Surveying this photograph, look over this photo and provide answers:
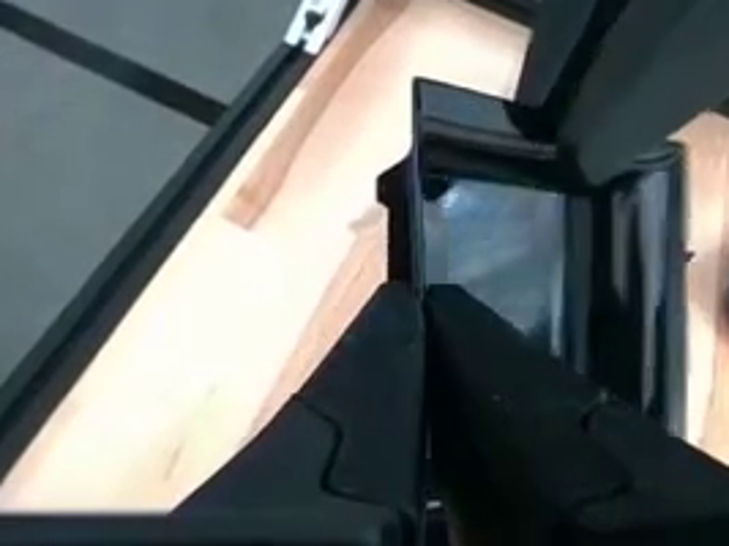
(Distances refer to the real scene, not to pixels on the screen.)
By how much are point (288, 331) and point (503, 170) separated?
24.6 centimetres

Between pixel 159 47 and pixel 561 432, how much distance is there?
5.509ft

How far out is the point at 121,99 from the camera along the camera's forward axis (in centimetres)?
153.6

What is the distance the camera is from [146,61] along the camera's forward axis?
161.1 centimetres

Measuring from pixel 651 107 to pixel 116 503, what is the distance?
0.783 ft

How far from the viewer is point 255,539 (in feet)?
0.12

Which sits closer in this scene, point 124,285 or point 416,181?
point 416,181

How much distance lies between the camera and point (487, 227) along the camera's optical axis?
0.12 metres

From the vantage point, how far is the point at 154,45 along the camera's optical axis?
1.64 metres

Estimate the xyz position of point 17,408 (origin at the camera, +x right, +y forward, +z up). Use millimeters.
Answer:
(-119, 309, -45)

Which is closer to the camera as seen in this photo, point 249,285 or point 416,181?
point 416,181

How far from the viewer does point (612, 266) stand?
130mm

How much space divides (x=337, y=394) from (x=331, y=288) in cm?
30.0

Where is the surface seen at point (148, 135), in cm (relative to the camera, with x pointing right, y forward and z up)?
(-36.7, 149.8, 23.6)

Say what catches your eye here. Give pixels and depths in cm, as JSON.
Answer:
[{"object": "plate", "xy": [547, 252], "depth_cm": 12.6}]

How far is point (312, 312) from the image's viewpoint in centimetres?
36.7

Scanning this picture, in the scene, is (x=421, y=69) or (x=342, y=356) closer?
(x=342, y=356)

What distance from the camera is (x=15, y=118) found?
145.1 cm
